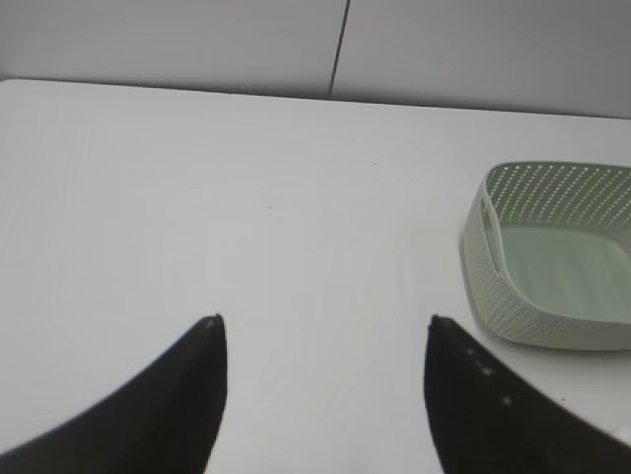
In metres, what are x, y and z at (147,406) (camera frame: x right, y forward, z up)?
(-0.027, 0.078, -0.030)

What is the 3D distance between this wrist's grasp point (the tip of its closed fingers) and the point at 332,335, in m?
0.296

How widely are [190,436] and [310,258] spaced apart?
355 mm

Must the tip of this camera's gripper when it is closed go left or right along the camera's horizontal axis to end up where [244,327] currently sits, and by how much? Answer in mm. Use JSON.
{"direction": "left", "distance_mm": 62}

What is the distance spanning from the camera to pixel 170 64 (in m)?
0.566

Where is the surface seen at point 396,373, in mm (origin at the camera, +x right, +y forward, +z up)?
(66, 398, -125)

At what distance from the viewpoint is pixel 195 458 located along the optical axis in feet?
0.315

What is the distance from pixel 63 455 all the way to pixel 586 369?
1.492 ft

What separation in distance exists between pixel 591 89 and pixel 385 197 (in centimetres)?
34.7

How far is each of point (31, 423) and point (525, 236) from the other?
466 mm

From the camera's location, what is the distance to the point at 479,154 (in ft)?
1.797

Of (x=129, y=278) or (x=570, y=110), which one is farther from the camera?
(x=570, y=110)

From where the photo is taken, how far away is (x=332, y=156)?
51.7 cm

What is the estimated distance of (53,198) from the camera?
0.446m

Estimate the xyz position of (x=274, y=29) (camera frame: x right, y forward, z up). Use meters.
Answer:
(-0.045, 0.540, 0.212)

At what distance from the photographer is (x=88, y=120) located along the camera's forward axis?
0.500 metres

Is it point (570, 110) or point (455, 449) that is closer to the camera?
point (455, 449)

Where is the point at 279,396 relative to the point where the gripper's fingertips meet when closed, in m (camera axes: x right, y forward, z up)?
(-0.030, 0.257, -0.104)

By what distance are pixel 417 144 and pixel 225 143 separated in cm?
21.2

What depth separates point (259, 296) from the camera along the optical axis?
41.9 centimetres

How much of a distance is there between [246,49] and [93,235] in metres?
0.271

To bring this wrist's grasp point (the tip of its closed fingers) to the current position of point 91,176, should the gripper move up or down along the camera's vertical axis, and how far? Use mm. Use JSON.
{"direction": "up", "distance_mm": 74}

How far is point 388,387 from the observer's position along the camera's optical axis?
15.39 inches

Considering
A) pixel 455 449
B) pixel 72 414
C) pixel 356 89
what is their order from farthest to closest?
pixel 356 89 > pixel 72 414 > pixel 455 449

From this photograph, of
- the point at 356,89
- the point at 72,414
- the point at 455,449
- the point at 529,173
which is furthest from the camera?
the point at 356,89

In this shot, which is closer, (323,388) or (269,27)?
(323,388)

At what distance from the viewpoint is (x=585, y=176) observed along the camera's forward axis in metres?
0.474
